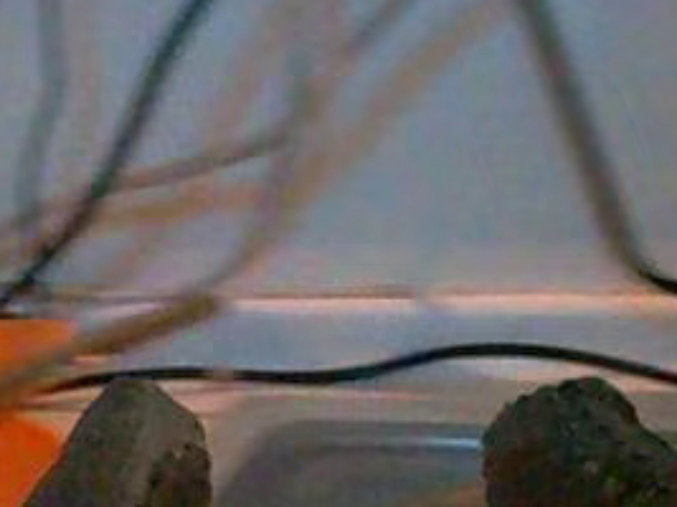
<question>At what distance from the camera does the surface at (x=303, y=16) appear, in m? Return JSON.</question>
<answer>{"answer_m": 0.422}</answer>
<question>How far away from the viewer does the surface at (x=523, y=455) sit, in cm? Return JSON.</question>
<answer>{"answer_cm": 9.9}</answer>
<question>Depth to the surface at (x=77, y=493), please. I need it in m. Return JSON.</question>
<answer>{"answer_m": 0.077}</answer>
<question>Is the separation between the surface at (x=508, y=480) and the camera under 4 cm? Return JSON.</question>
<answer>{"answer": false}</answer>
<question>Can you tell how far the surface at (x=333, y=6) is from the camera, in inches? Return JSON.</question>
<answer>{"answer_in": 16.4}</answer>
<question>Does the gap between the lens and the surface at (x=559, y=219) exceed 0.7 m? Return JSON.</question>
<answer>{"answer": false}</answer>
